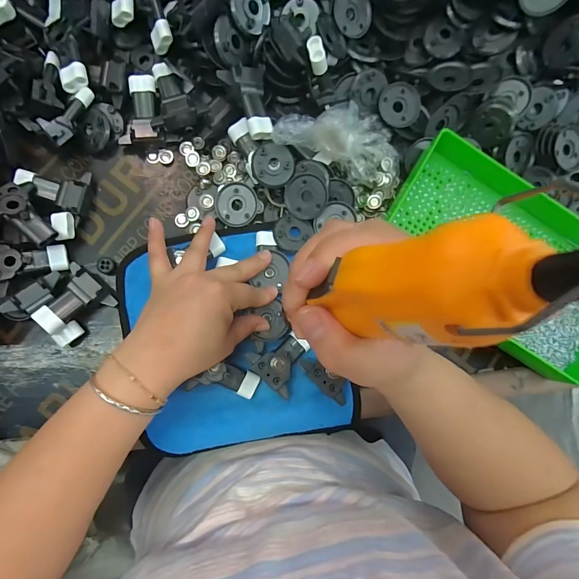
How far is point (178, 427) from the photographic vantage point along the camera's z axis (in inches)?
12.29

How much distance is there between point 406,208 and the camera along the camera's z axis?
1.224 feet

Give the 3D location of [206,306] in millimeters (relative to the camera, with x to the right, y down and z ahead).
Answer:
(-62, 14, 247)

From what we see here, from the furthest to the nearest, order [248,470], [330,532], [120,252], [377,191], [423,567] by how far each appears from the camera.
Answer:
[377,191], [120,252], [248,470], [330,532], [423,567]

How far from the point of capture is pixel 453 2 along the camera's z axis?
0.377 m

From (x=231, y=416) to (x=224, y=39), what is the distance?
0.347 meters

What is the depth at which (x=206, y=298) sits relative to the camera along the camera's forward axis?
24.8 cm

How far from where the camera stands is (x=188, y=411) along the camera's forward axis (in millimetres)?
317

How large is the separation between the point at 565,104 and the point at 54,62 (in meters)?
0.511

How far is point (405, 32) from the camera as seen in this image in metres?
0.394

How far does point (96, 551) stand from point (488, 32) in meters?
0.920

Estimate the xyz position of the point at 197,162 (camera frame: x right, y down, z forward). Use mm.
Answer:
(-97, -128, 359)

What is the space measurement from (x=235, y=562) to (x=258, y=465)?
0.087 meters

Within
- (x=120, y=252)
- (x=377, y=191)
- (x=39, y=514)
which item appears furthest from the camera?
(x=377, y=191)

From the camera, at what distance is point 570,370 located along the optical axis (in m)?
0.367

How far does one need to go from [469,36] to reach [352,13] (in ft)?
0.402

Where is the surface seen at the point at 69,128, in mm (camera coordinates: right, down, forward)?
(-210, -151, 322)

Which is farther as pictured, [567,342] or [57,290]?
[567,342]

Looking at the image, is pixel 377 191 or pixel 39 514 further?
pixel 377 191

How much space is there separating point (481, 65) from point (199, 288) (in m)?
0.376

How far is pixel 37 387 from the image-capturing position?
0.309m

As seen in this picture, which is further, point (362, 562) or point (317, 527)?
point (317, 527)

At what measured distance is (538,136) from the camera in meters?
0.402
